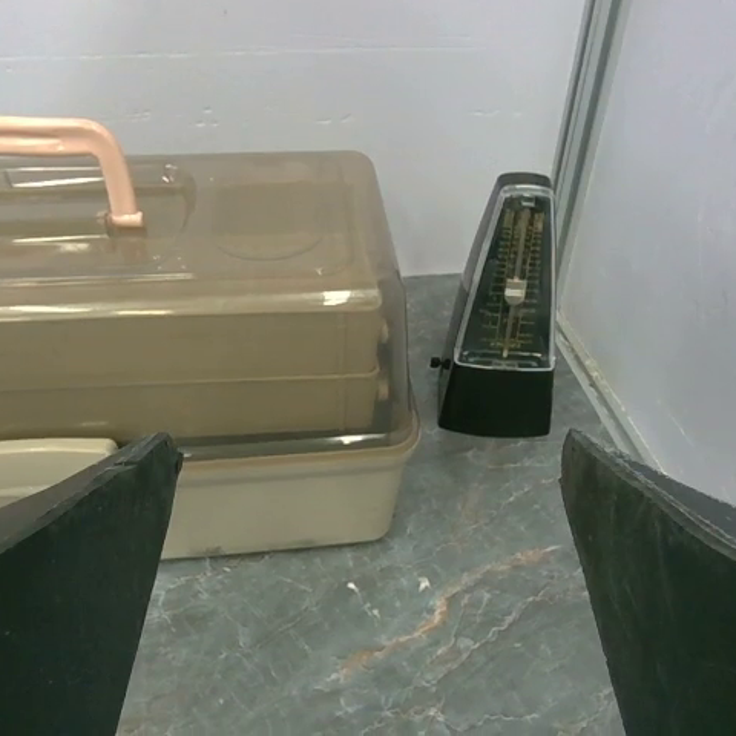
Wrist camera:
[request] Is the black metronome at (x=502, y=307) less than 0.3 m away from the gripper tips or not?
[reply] No
